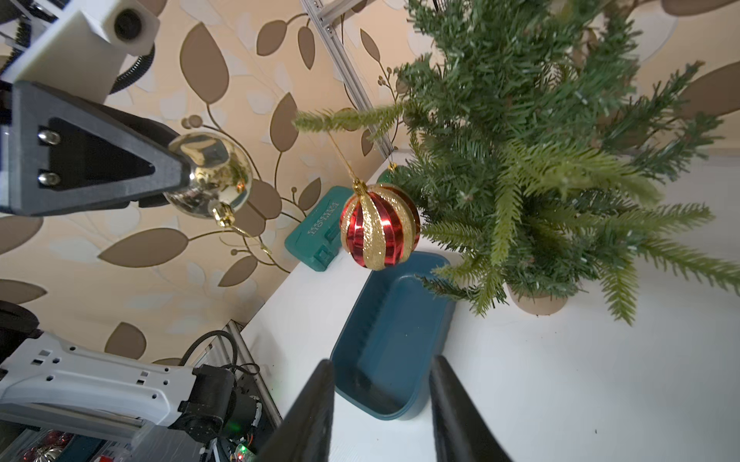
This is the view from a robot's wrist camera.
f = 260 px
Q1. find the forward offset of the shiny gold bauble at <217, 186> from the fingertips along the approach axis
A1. 9.9 centimetres more.

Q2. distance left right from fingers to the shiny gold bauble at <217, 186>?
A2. 10.6 centimetres to the left or so.

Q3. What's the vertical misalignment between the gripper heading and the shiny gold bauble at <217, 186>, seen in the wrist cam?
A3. A correction of 3.4 centimetres up.

